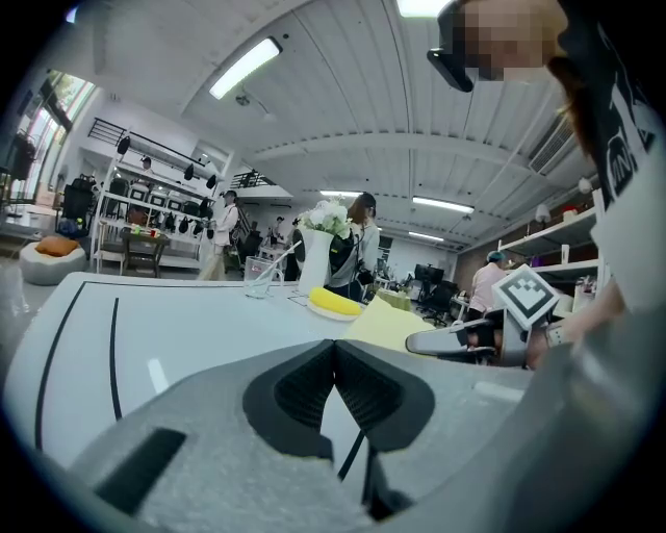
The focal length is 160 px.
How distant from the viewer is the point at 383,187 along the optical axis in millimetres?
3486

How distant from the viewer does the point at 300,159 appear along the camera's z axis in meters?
3.151

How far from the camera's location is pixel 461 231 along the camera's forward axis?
4118 mm

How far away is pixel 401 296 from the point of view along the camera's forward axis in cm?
210.9

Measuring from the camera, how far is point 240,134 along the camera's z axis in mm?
2454

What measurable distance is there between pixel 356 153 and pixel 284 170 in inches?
83.90

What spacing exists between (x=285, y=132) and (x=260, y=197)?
2989mm

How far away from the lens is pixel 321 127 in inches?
81.98

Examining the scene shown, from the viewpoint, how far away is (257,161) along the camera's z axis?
129.39 inches

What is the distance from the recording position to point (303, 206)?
4707 millimetres

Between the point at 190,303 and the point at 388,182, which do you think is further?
the point at 388,182

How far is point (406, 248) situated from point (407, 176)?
8.907ft

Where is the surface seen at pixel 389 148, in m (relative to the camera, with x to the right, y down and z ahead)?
(0.944, -1.907, 2.178)

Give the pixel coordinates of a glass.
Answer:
(258,276)

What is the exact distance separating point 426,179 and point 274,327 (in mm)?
3524

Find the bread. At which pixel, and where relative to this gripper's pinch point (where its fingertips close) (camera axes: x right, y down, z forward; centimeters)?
(334, 302), offset (-0.2, 6.3, 34.8)

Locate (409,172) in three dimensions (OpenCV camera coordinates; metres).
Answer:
(1.472, -1.748, 2.593)

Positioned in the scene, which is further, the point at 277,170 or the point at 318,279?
the point at 277,170

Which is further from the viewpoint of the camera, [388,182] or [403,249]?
[403,249]
